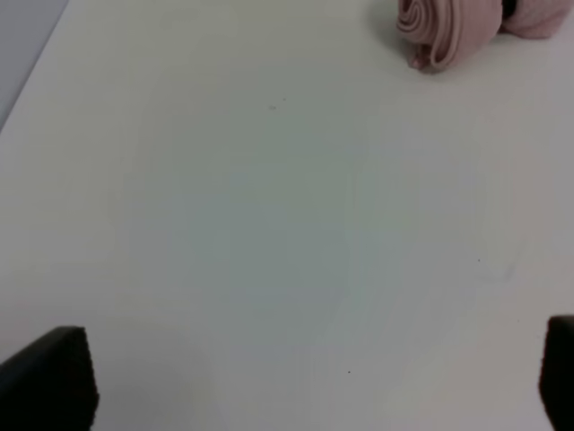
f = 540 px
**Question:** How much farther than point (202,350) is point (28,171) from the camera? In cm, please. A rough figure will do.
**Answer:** 9

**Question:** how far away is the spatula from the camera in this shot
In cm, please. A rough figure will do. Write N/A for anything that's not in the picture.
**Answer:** N/A

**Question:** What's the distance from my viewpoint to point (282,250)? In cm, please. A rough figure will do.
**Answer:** 40

